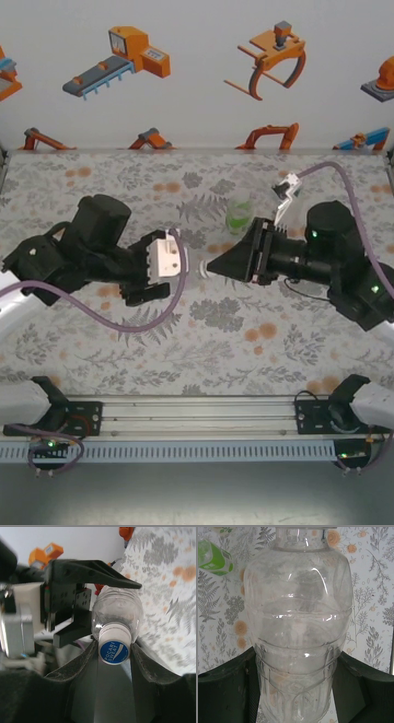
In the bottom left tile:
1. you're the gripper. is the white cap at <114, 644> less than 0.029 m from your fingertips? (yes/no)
Yes.
